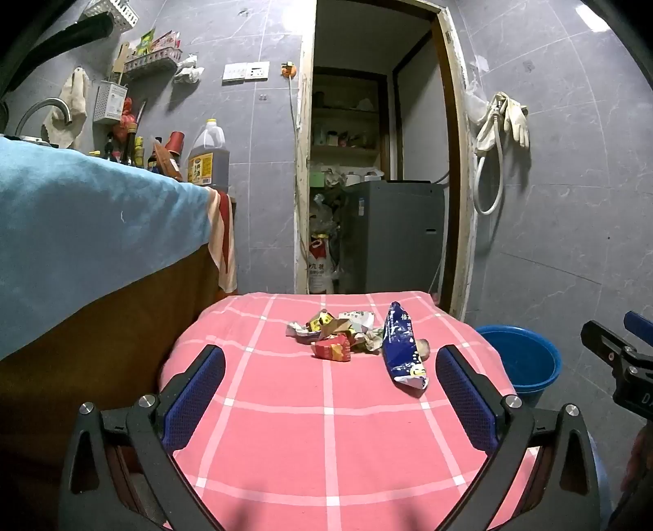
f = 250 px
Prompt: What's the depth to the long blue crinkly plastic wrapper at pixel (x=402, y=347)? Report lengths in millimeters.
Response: 307 millimeters

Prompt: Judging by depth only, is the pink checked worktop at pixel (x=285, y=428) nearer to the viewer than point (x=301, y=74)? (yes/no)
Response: yes

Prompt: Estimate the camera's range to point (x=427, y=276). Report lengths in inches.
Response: 54.7 inches

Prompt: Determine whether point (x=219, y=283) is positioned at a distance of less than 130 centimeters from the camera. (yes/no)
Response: yes

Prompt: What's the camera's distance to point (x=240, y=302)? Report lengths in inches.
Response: 18.2 inches

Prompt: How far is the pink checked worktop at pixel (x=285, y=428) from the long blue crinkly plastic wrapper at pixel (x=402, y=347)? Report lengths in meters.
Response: 0.179 meters

